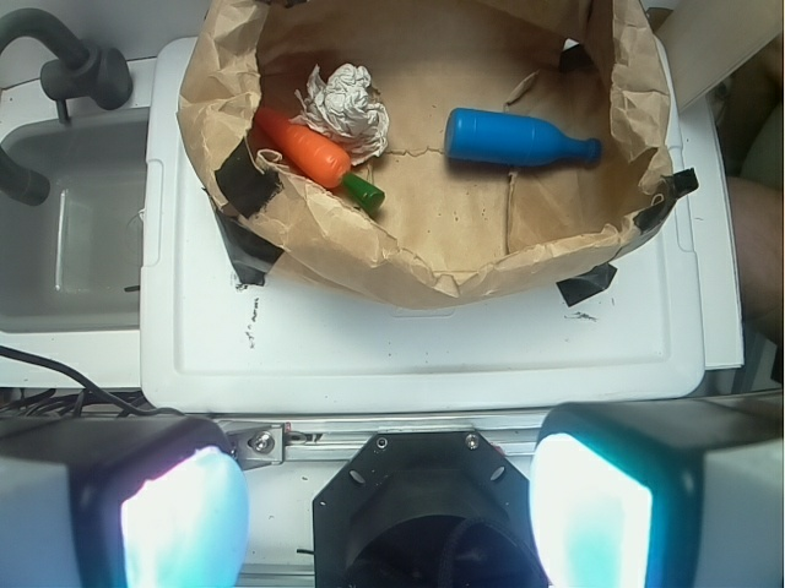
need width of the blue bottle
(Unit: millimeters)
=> 33 mm
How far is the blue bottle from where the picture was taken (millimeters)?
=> About 268 mm.
